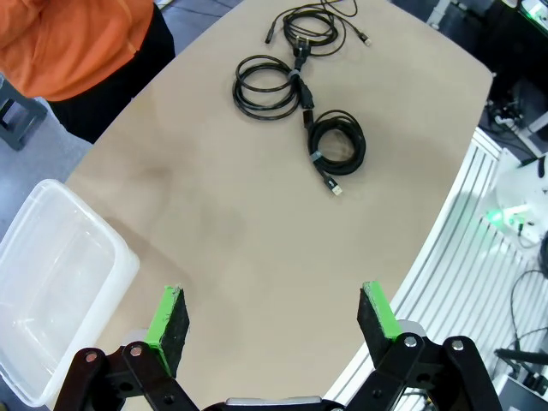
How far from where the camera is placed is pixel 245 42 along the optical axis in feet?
1.91

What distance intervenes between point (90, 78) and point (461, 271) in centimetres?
93.5

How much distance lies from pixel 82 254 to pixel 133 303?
125mm

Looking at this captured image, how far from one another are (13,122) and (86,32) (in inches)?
68.87

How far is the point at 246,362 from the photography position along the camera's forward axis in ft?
1.44

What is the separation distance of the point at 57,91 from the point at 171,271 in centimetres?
44.7

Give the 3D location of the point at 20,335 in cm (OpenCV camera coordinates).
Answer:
(-47.4, 23.3, 40.9)

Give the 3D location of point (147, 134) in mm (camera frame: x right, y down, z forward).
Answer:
(-231, -142, 528)

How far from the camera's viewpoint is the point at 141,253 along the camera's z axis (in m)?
0.48

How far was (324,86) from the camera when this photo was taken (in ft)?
1.83

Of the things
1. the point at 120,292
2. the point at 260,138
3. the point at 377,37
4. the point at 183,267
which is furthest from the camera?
the point at 377,37

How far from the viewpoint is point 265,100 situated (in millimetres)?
546

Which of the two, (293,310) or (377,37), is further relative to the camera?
(377,37)

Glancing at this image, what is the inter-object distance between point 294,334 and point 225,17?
2.159ft

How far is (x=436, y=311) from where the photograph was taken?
0.60m

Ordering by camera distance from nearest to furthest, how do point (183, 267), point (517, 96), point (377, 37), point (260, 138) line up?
point (183, 267), point (260, 138), point (377, 37), point (517, 96)

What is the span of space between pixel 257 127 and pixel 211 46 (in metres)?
0.23

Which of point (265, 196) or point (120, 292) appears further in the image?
point (265, 196)

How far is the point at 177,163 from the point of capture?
514 mm

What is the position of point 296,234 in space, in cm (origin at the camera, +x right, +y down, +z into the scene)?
(3.7, 3.6, 48.9)

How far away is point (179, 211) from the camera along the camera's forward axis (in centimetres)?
49.5

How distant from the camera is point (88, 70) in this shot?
1.665 ft
